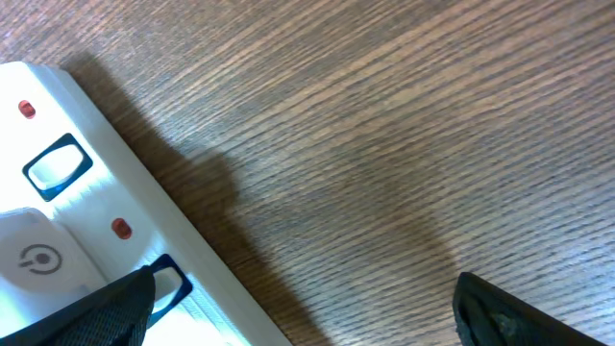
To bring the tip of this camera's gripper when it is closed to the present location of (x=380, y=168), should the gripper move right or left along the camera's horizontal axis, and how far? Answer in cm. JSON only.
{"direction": "right", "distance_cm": 2.4}

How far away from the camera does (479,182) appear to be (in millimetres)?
94

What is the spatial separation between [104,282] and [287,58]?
0.093m

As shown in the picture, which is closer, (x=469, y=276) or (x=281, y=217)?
(x=469, y=276)

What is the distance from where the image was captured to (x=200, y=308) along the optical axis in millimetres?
102

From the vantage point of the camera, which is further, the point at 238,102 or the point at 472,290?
the point at 238,102

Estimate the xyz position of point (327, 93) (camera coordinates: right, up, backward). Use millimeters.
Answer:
(7, 25, -101)

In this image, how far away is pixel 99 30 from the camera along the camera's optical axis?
4.69 inches

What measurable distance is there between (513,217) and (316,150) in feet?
0.208

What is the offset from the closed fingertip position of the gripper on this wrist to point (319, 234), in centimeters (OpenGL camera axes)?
(0.5, 1.3, -1.3)

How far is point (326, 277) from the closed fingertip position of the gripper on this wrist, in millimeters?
16

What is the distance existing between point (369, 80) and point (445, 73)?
0.073 feet

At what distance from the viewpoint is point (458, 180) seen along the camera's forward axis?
0.095 m

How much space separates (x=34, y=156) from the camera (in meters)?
0.108

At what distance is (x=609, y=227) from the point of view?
87 mm

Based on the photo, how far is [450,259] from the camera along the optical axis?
9.8cm

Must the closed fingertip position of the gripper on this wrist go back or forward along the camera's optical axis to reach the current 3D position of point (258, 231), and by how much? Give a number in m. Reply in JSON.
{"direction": "forward", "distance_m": 0.018}

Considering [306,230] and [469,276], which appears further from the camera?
[306,230]

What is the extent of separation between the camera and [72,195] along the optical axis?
10.7 cm

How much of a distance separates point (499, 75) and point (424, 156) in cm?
3.1

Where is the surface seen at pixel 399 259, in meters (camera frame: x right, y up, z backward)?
(0.031, -0.029, -0.102)

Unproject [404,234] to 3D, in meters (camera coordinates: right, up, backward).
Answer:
(0.032, -0.020, -0.101)

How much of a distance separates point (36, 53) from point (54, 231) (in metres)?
0.084

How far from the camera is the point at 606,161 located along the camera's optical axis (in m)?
0.085

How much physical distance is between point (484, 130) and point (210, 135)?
9.0cm
